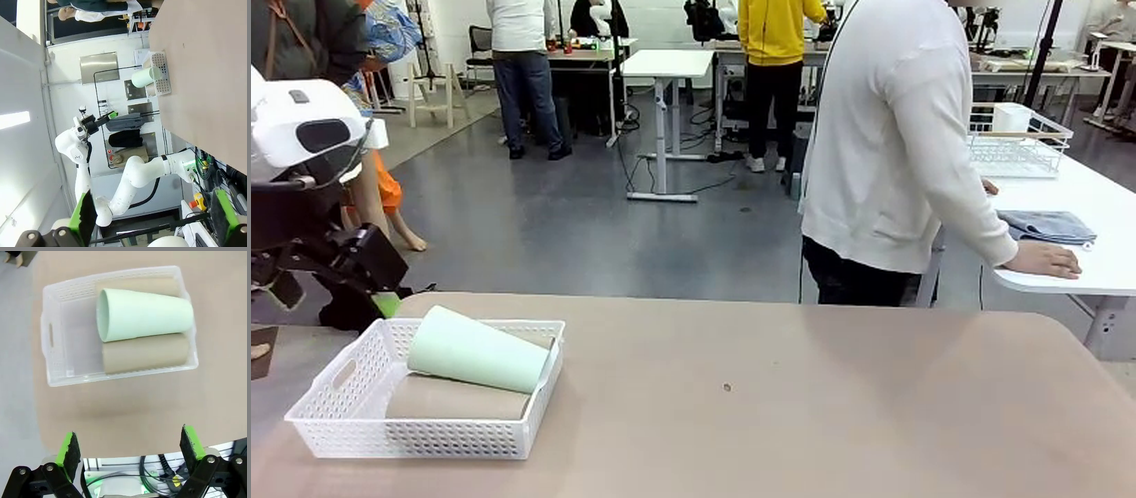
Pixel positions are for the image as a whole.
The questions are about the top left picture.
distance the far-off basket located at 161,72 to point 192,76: 0.3 metres
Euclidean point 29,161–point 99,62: 2.3 metres
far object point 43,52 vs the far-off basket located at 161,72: point 43,52
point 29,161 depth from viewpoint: 3.0 metres
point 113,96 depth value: 4.3 metres
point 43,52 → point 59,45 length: 0.4 metres
